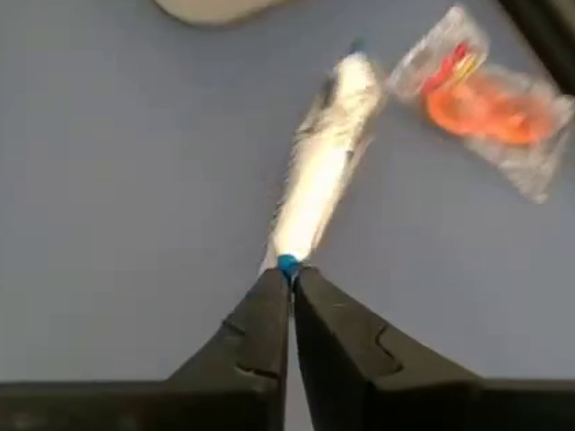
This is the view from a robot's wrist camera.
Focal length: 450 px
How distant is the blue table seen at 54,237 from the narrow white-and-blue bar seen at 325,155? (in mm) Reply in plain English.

The actual distance between the narrow white-and-blue bar seen at 325,155 and the blue table seen at 54,237 is close to 88 mm.

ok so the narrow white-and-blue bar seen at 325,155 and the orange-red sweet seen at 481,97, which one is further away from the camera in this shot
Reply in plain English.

Between the orange-red sweet seen at 481,97 and the narrow white-and-blue bar seen at 325,155, the one that lies farther from the camera is the orange-red sweet.

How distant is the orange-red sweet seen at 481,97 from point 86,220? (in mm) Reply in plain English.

distance from point 86,220 to the orange-red sweet seen at 481,97 is roughly 140 mm

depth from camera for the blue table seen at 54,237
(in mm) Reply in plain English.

In camera coordinates, the blue table seen at 54,237 has a depth of 135 mm.

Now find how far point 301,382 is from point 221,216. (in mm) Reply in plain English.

Point 221,216 and point 301,382 sit about 58 mm from each other.

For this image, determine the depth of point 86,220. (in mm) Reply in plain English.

Along the camera's viewing axis, point 86,220 is 138 mm out.

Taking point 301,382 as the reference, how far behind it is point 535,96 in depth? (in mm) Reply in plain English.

Point 535,96 is more remote from the camera than point 301,382 by 25 mm.

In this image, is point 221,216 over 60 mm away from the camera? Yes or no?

Yes

